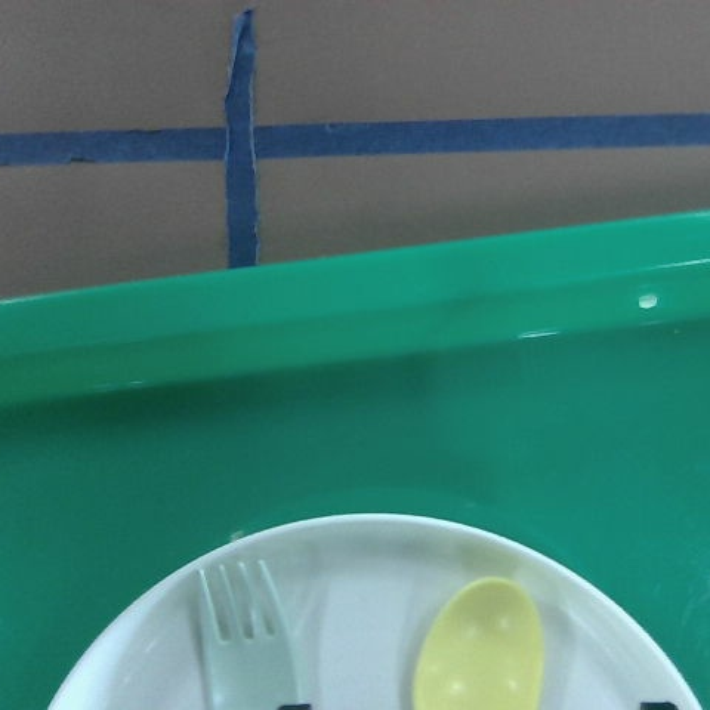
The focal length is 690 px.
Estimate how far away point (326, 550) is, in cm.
18.2
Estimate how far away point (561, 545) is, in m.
0.194
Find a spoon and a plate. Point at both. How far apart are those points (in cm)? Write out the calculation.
Spoon: pixel (482, 647), depth ≈ 18.3 cm
Plate: pixel (364, 583), depth ≈ 18.6 cm
Gap in the image plane ≈ 3.6 cm
Depth gap = 18.6 - 18.3 = 0.3 cm
Straight-line distance = sqrt(gap in the image plane^2 + depth gap^2) = sqrt(3.6^2 + 0.3^2) = 3.6 cm
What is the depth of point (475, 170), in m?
0.203
